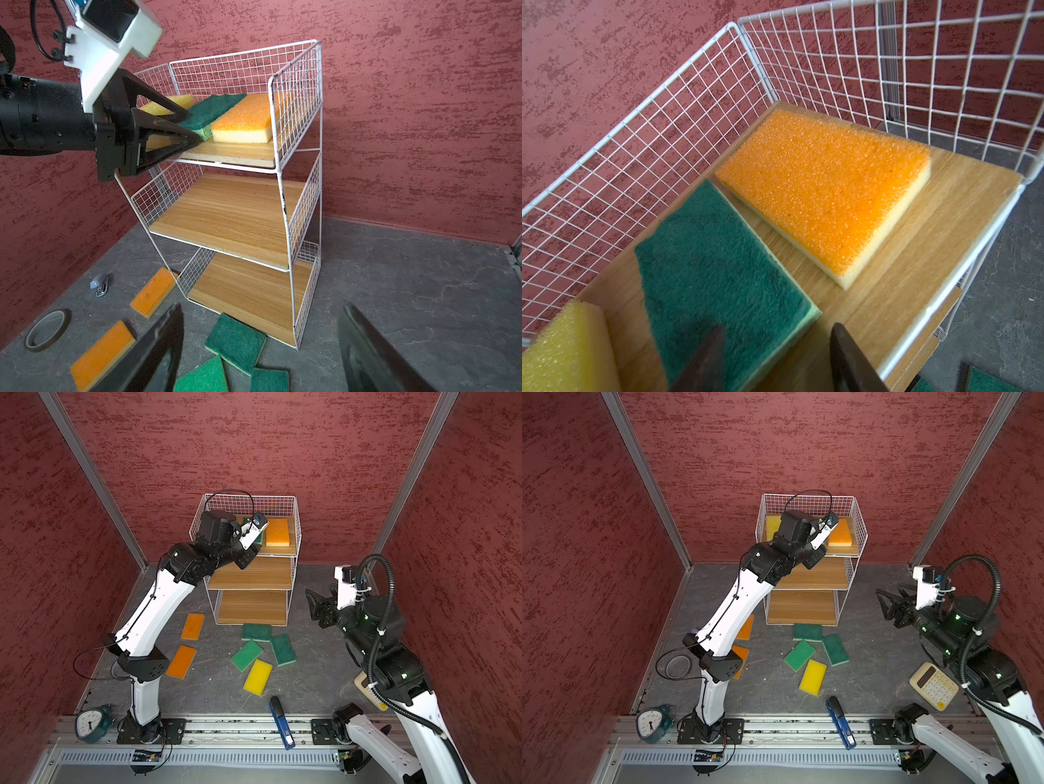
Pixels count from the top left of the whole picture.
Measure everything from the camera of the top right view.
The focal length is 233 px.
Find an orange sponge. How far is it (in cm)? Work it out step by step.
Position in the image: (821, 185)
Endpoints: (780, 232), (867, 131)
Apparent span = √((867 - 780)² + (232 - 131)²) = 133 px
Actual span ≈ 7.0 cm
Depth = focal length × actual span / apparent span = 233 × 7.0 / 133 = 12.3 cm
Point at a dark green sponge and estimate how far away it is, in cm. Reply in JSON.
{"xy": [714, 264], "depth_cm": 12.1}
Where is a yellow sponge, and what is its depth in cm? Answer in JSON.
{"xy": [556, 358], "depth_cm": 13.2}
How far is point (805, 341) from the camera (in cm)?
10.3
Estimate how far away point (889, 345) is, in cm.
9.1
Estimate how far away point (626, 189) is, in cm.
36.0
